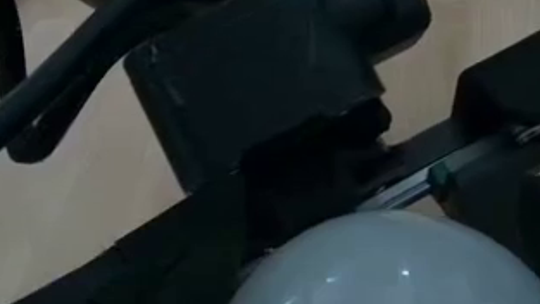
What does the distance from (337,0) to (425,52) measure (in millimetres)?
163

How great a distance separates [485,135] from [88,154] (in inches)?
8.44

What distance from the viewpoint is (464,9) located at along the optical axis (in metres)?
0.277

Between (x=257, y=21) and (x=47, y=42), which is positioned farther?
(x=47, y=42)

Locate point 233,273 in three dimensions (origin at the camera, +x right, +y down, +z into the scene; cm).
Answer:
(-0.6, 2.1, 9.9)

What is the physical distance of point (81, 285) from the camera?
0.068m

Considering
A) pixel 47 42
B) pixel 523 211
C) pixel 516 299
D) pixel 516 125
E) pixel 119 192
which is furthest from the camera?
pixel 47 42

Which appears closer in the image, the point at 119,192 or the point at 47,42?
the point at 119,192

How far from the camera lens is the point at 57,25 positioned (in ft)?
1.166

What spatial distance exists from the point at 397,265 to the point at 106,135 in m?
0.244

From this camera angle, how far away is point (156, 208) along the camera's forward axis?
268mm

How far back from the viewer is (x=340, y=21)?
0.120 meters

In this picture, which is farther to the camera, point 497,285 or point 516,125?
point 516,125

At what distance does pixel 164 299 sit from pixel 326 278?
2.2 centimetres

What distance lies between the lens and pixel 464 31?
0.270 metres

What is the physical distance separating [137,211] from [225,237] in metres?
0.184

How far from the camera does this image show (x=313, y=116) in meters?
0.116

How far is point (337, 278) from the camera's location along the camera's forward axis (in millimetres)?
78

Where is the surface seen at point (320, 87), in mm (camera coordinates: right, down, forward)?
(11, -14, 117)

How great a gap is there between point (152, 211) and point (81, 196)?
0.131 feet

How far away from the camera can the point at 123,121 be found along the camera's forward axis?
0.301m

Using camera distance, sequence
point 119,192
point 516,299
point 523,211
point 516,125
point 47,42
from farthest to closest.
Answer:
point 47,42 > point 119,192 > point 516,125 > point 523,211 > point 516,299

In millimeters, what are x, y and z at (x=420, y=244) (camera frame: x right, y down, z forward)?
(22, 13, 80)
